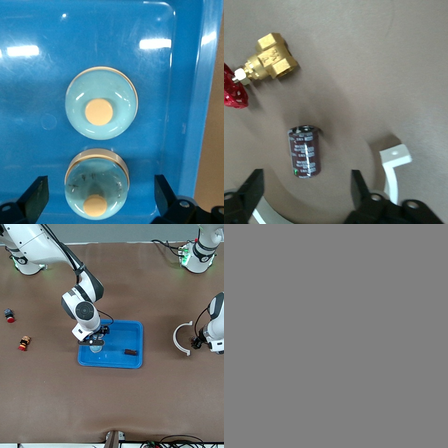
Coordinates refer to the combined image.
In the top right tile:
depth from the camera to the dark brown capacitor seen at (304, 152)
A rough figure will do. approx. 7 inches
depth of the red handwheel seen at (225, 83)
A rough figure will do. approx. 6 inches
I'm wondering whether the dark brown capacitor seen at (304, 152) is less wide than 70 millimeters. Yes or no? yes
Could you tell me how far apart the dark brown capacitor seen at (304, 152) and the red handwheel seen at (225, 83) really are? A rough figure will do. approx. 4 inches
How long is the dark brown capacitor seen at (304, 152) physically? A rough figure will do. approx. 2 inches
